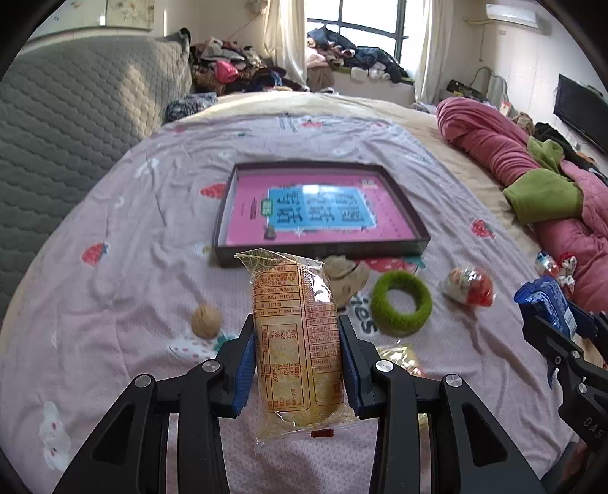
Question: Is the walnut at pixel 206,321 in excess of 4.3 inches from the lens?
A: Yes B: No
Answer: A

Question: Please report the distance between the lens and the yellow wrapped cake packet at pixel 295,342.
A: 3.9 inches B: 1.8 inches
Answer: A

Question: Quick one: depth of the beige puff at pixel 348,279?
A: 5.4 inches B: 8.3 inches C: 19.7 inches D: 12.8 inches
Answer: B

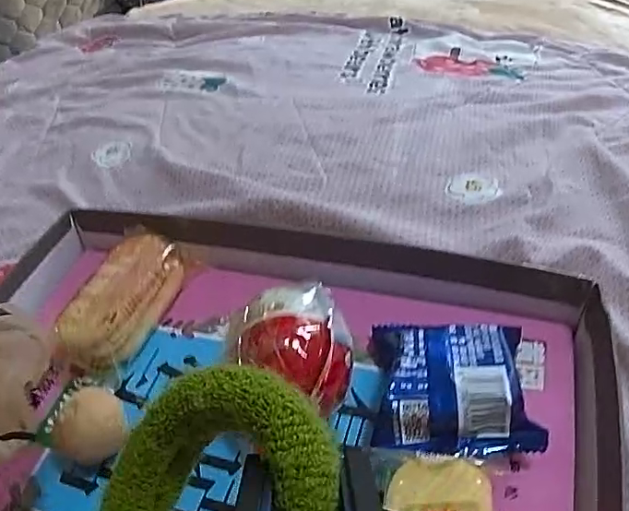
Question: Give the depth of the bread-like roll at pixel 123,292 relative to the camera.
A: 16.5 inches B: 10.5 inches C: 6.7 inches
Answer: B

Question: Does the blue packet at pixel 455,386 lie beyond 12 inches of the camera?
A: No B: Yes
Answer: A

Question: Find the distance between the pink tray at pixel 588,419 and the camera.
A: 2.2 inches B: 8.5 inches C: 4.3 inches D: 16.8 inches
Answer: B

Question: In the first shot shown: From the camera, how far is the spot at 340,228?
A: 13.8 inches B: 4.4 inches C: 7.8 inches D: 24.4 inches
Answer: A

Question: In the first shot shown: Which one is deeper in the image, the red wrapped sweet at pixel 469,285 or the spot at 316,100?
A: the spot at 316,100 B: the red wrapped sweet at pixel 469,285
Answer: A

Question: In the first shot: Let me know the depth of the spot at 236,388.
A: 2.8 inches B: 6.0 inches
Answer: A

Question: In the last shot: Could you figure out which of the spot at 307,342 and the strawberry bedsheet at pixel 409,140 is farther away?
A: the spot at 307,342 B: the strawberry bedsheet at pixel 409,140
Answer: B

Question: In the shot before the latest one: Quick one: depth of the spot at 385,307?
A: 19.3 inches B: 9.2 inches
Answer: B

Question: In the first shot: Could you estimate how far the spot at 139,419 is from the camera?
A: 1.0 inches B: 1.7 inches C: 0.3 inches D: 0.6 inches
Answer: B

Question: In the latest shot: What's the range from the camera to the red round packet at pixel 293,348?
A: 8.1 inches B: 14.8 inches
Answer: A

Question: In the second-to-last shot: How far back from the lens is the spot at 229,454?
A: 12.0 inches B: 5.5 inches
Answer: B

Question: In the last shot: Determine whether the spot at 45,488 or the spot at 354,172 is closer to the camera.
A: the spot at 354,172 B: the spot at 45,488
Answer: B

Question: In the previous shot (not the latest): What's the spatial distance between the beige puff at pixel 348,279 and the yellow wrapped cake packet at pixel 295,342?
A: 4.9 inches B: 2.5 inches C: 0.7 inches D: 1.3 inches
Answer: A

